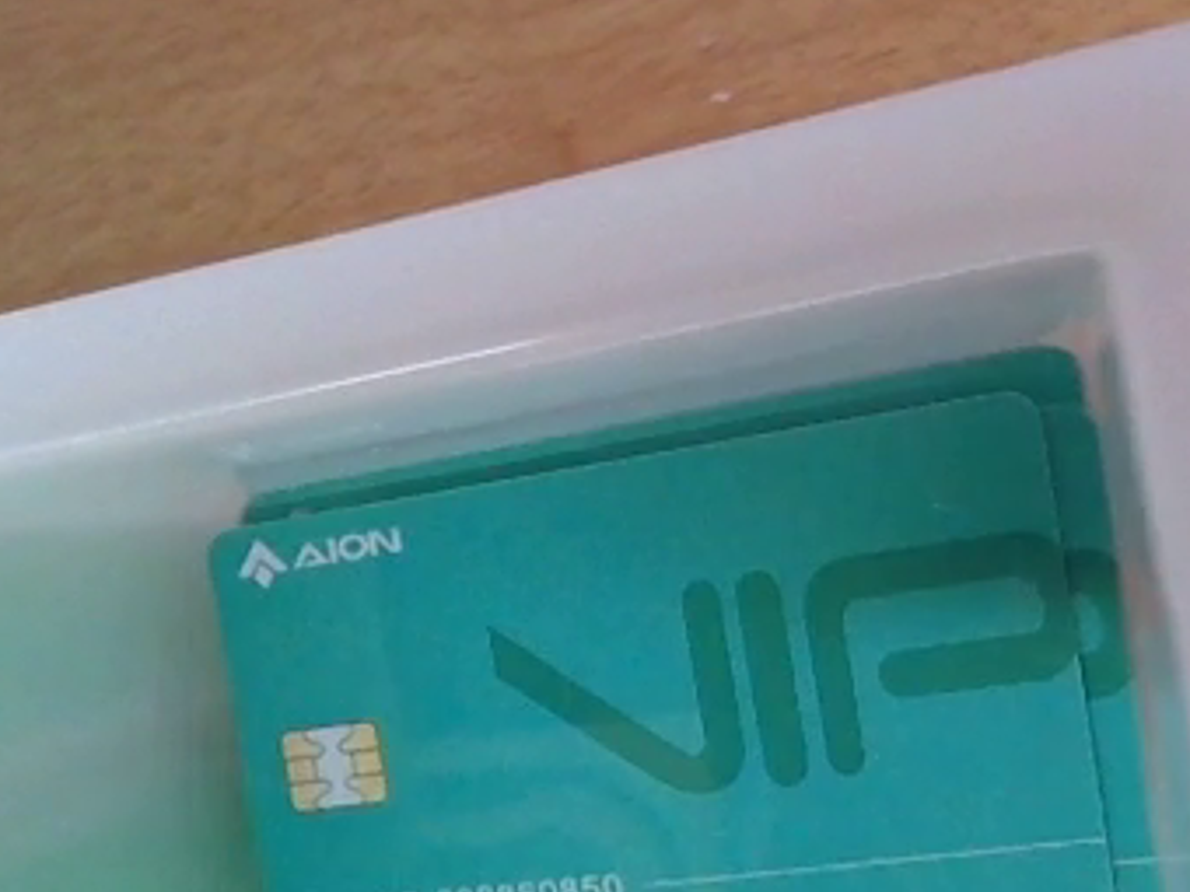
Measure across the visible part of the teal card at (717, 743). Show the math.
Actual span ≈ 8.4 cm
Endpoints: (256, 816), (1100, 684)
Span in the image = sqrt((1100 - 256)^2 + (816 - 684)^2) = 854 px
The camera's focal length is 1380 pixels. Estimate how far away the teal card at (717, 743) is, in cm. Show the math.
Depth = focal length * actual span / span in the image = 1380 * 8.4 / 854 = 13.6 cm
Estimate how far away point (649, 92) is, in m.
0.155
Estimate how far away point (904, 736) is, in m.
0.123
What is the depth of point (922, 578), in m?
0.122
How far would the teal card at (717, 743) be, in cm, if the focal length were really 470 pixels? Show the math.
Depth = focal length * actual span / span in the image = 470 * 8.4 / 854 = 4.6 cm
